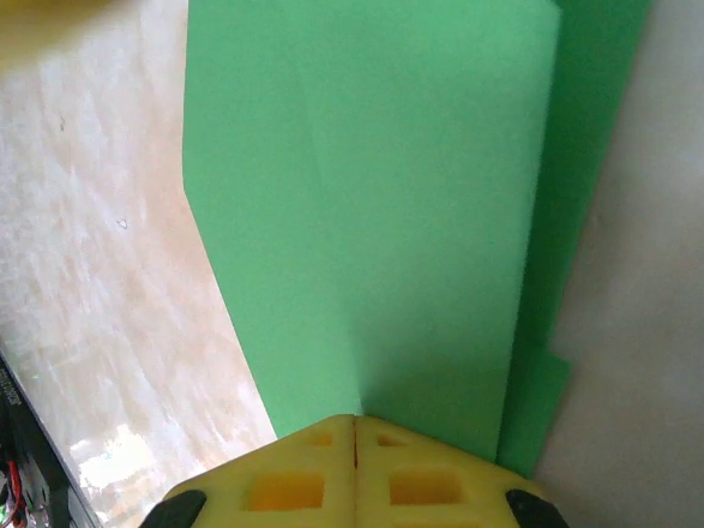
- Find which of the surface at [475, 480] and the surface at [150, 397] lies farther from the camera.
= surface at [150, 397]
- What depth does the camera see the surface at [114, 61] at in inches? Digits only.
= 5.5
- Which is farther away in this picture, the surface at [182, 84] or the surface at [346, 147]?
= surface at [182, 84]
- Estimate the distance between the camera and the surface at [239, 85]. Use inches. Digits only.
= 4.0
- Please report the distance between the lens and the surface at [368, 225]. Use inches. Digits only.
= 3.2
